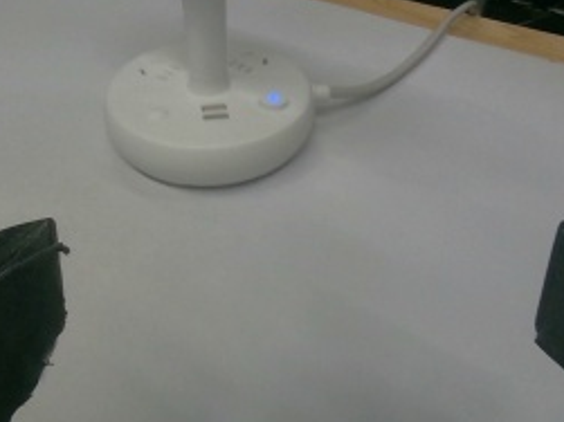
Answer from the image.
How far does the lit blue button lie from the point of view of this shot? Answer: 25.9 cm.
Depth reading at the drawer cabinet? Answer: I can't answer that: there isn't a drawer cabinet in the photo.
